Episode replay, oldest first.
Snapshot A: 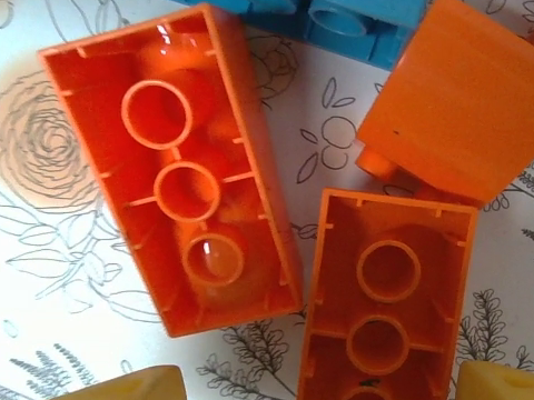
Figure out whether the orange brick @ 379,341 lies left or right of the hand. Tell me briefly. I'd say right.
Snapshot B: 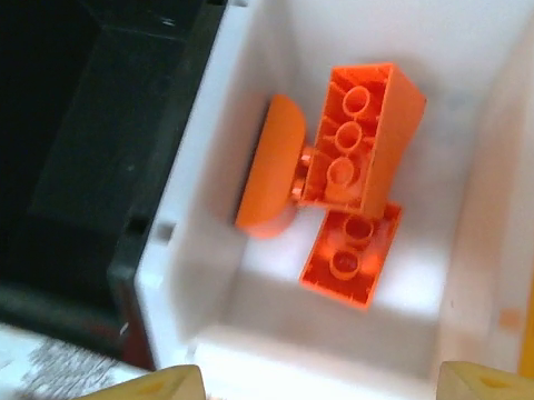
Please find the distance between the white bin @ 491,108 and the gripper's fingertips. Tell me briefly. Something like 154 mm.
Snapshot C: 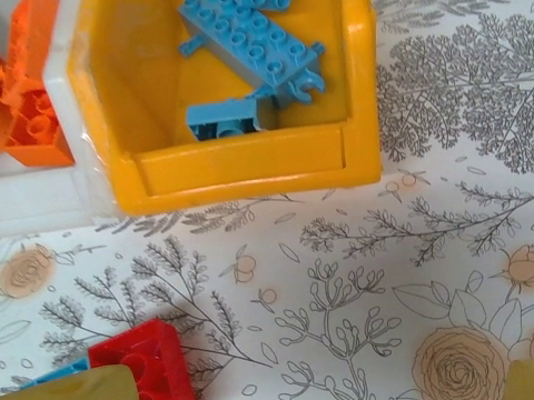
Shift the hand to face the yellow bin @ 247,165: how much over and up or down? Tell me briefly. It needs 30 mm to the left and 13 mm up.
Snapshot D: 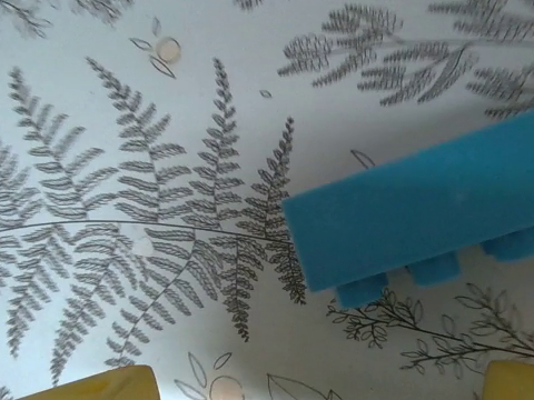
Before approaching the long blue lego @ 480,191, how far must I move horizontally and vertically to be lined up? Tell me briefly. 27 mm to the right and 44 mm up, then it's aligned.
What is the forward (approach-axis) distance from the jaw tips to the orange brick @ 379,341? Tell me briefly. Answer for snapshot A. 6 mm forward.
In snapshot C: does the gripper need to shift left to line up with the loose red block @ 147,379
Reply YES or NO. YES
